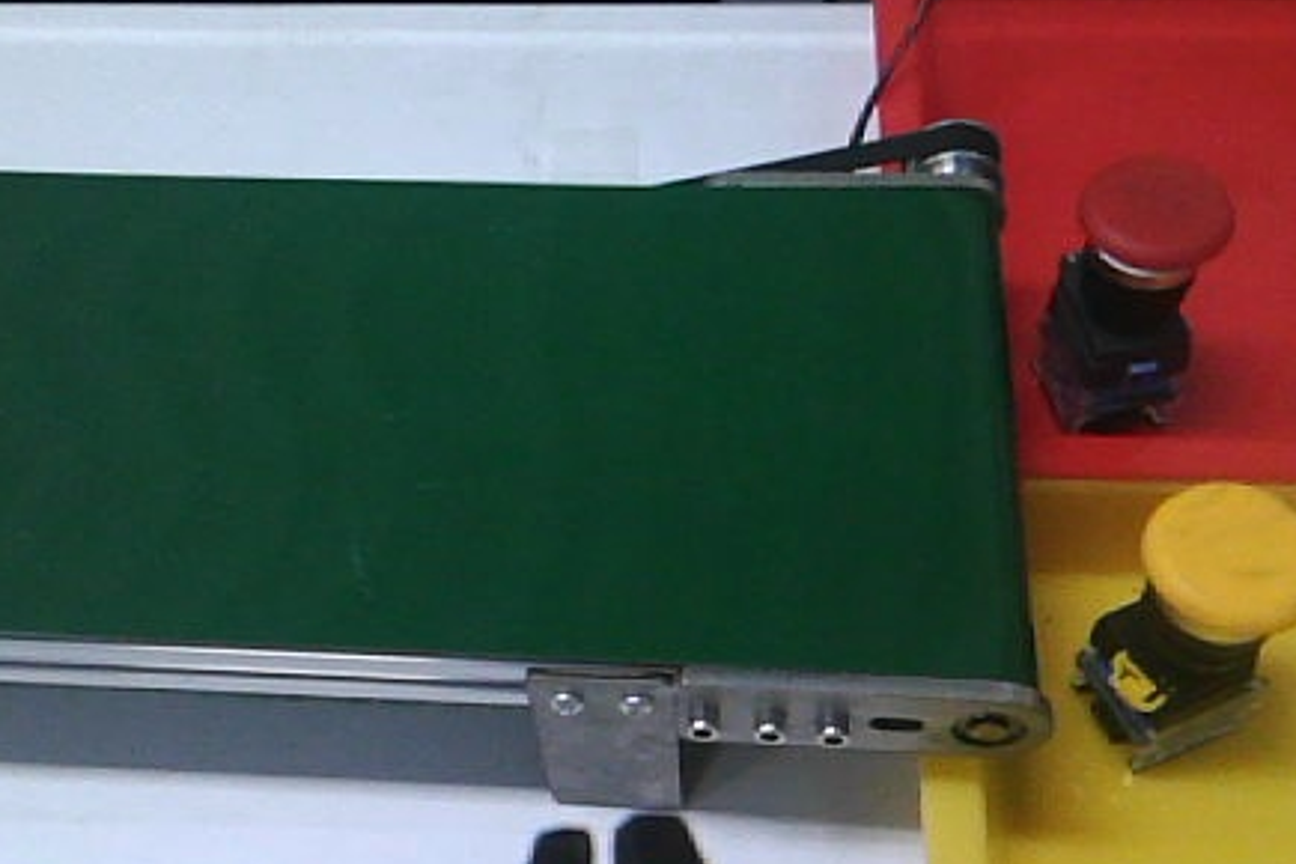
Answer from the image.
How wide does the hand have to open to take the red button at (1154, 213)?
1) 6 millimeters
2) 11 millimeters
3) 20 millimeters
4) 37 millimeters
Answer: 4
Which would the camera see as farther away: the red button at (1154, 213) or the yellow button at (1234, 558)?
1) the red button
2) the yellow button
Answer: 1
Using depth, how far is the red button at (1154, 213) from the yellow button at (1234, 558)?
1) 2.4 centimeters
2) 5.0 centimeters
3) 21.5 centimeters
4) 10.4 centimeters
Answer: 4
